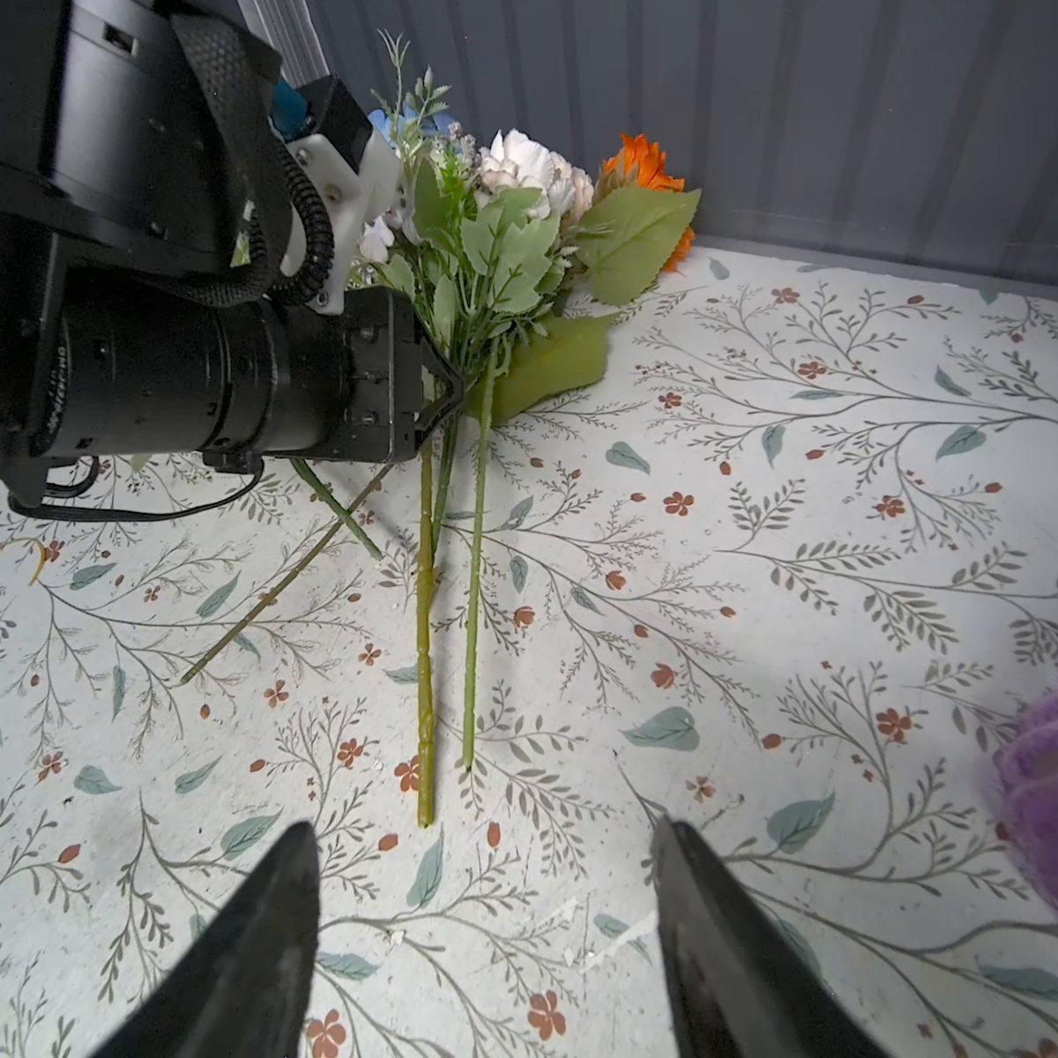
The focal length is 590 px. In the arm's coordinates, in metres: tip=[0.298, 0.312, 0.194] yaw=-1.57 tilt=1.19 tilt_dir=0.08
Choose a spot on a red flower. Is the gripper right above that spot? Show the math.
Red flower: at (542, 1004)
Spot straight below the gripper: (576, 974)
Offset right in the picture ~ -0.014 m
Offset up in the picture ~ -0.008 m
Picture right, in the arm's axes = (cos(yaw), sin(yaw)) = (cos(-1.57), sin(-1.57)) = (0.001, -1.000)
Picture up, in the arm's axes = (-sin(yaw), cos(yaw)) = (1.000, 0.001)
Move = offset right * picture right + offset up * picture up = -0.014 * (0.001, -1.000) + (-0.008) * (1.000, 0.001) = (-0.008, 0.014) m
Goal = tip + move = (0.298, 0.312) + (-0.008, 0.014) = (0.290, 0.326) m
Length of the move = sqrt((-0.008)**2 + 0.014**2) = 0.016 m
Lined up (within 0.02 m)? 0.016 < 0.02, so yes
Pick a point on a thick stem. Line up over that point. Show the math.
Thick stem: at (478, 534)
Spot straight below the gripper: (576, 974)
Offset right in the picture ~ -0.034 m
Offset up in the picture ~ 0.189 m
Picture right, in the arm's axes = (cos(yaw), sin(yaw)) = (cos(-1.57), sin(-1.57)) = (0.001, -1.000)
Picture up, in the arm's axes = (-sin(yaw), cos(yaw)) = (1.000, 0.001)
Move = offset right * picture right + offset up * picture up = -0.034 * (0.001, -1.000) + 0.189 * (1.000, 0.001) = (0.189, 0.034) m
Goal = tip + move = (0.298, 0.312) + (0.189, 0.034) = (0.487, 0.346) m
Length of the move = sqrt(0.189**2 + 0.034**2) = 0.192 m
Lined up before the move (within 0.02 m)? 0.192 >= 0.02, so no
